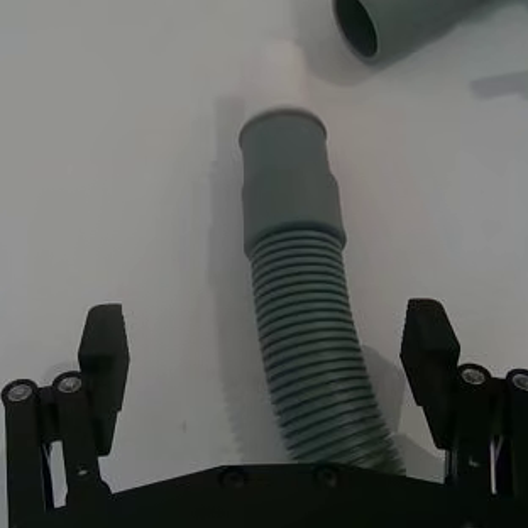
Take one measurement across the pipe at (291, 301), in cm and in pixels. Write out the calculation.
Actual span ≈ 2.0 cm
Edges: (254, 310), (348, 288)
Span in the image = √((348 - 254)² + (310 - 288)²) = 97 px
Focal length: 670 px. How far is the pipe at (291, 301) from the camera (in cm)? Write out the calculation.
Depth = focal length × actual span / span in the image = 670 × 2.0 / 97 = 13.8 cm
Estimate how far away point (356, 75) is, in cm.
20.4
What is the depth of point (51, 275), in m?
0.16
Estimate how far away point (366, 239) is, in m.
0.17
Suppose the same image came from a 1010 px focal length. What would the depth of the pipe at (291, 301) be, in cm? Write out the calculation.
Depth = focal length × actual span / span in the image = 1010 × 2.0 / 97 = 20.8 cm
